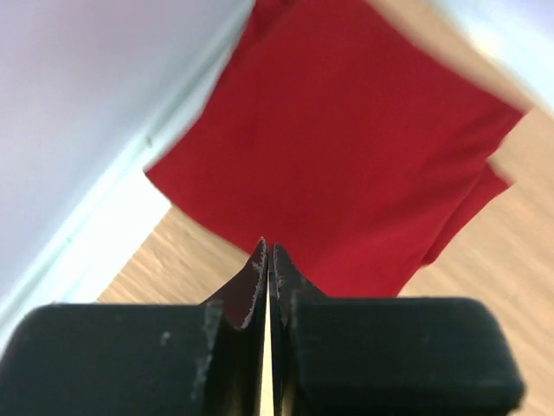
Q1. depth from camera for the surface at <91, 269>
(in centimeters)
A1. Around 30.2 centimeters.

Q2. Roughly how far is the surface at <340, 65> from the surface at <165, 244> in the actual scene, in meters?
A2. Just about 0.221 meters.

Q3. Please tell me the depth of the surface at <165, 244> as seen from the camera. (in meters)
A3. It's roughly 0.302 meters from the lens.

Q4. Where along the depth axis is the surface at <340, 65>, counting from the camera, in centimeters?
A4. Looks like 29.6 centimeters.

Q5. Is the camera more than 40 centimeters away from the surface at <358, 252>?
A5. No

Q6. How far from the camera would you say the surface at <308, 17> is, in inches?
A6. The camera is 11.6 inches from the surface at <308, 17>.

